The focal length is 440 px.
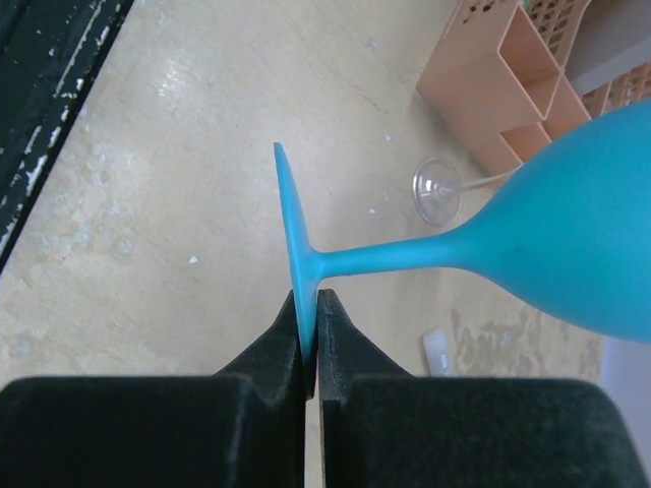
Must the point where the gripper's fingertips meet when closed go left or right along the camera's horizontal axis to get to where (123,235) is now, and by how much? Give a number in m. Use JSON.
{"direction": "left", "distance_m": 0.121}

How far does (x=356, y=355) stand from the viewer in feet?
0.289

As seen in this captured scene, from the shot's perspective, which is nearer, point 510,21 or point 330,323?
point 330,323

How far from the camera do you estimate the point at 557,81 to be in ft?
1.359

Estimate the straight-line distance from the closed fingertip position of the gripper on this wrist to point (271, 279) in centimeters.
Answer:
18.5

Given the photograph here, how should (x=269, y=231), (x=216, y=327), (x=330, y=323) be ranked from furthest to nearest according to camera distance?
1. (x=269, y=231)
2. (x=216, y=327)
3. (x=330, y=323)

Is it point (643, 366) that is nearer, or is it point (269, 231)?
point (269, 231)

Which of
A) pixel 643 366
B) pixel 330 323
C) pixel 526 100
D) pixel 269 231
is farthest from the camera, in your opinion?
pixel 643 366

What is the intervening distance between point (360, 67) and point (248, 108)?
123mm

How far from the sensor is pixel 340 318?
113 millimetres

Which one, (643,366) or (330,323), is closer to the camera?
(330,323)

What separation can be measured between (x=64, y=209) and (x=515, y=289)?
0.245m

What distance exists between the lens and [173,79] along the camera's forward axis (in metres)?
0.295

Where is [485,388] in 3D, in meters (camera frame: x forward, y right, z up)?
(0.034, 0.012, -0.011)

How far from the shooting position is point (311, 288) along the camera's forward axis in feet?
0.393

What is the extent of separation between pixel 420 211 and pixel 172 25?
0.261 meters

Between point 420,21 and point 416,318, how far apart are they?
292 mm

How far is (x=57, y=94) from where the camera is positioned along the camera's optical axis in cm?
25.2

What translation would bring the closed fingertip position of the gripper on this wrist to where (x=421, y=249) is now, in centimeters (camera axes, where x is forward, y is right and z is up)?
(-1.7, 3.3, 1.6)

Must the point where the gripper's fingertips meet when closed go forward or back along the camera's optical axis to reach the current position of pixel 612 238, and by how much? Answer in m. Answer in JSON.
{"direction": "back", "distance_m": 0.036}

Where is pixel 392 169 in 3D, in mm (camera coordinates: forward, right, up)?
(408, 61, 68)

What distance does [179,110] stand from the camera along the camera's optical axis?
0.297 meters

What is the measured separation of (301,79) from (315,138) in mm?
48

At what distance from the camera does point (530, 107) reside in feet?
1.275

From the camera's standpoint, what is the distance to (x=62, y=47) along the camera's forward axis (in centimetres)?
25.5

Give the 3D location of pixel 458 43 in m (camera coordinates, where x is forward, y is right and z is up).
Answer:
(0.420, 0.125, 0.189)

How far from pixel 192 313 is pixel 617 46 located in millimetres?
433
